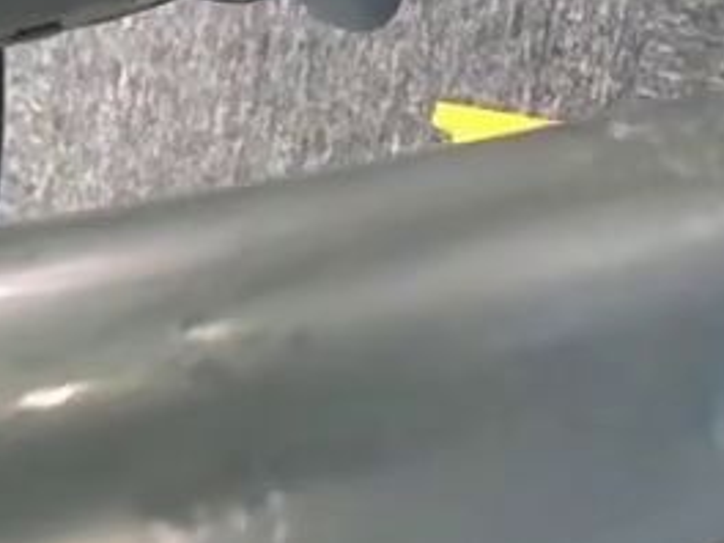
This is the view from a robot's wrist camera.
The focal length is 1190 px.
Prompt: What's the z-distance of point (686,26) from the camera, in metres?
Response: 0.344 metres, roughly.

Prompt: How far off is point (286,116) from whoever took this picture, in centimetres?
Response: The camera is 42.3 centimetres from point (286,116).

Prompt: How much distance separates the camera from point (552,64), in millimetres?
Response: I'd say 368 millimetres.

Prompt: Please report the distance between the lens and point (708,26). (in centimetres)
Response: 34.0 centimetres, roughly.

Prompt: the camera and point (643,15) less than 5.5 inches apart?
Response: No.

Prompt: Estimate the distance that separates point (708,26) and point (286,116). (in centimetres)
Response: I'd say 15.4 centimetres.

